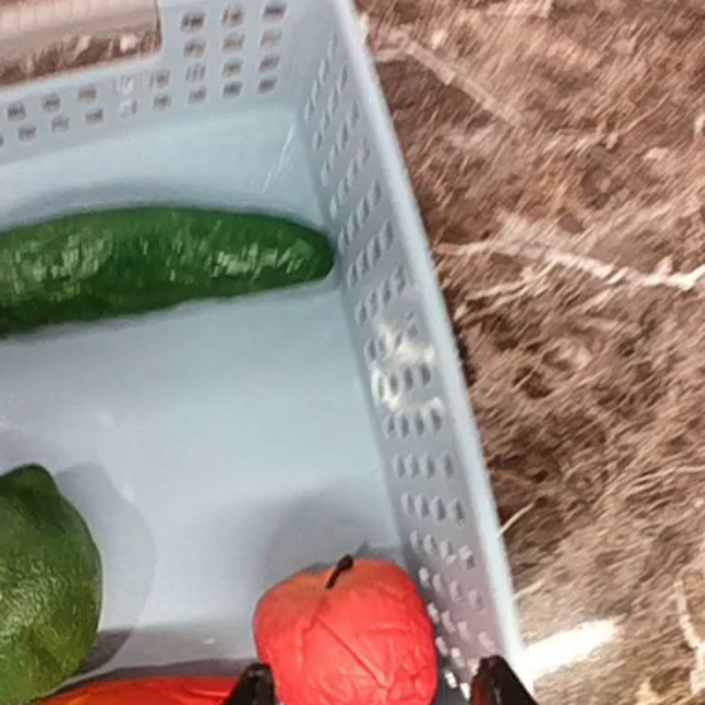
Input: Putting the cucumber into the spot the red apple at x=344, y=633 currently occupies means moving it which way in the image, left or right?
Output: Right
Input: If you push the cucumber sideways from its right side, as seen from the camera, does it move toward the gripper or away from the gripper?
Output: Away from the gripper
